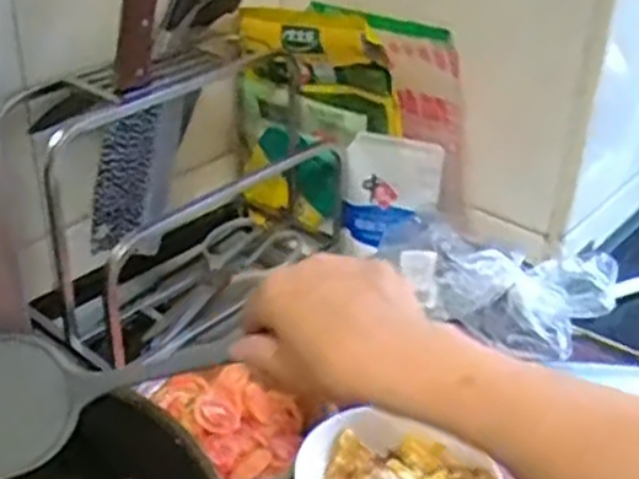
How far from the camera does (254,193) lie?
1055 millimetres

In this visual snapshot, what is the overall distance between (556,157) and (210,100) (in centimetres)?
41.0

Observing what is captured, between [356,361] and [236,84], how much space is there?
0.640 meters

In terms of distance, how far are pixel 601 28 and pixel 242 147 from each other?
0.437 meters

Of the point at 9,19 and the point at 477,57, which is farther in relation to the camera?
the point at 477,57

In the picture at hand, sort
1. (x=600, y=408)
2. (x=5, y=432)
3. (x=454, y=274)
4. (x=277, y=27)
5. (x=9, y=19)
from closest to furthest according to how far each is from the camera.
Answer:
1. (x=600, y=408)
2. (x=5, y=432)
3. (x=9, y=19)
4. (x=454, y=274)
5. (x=277, y=27)

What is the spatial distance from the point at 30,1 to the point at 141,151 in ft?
0.546

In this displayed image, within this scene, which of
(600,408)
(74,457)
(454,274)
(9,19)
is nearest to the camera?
(600,408)

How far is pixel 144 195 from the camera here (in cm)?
85.2

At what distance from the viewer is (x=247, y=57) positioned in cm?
97.6

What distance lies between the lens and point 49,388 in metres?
0.568

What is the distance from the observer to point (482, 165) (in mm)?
1081

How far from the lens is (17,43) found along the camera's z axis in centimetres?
77.5

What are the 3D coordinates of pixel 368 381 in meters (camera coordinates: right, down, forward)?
(0.023, 0.069, 0.419)

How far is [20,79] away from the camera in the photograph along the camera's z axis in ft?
2.588

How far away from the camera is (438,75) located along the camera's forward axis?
0.857 metres

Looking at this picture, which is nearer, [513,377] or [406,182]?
[513,377]

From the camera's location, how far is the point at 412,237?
2.929 ft

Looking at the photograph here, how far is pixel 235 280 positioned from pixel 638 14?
1.891 ft

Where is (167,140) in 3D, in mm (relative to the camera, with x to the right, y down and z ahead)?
(-153, -99, 866)

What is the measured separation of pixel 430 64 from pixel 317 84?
0.486ft

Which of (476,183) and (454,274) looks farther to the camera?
(476,183)

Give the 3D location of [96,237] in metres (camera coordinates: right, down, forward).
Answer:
(-0.209, -0.002, 0.805)
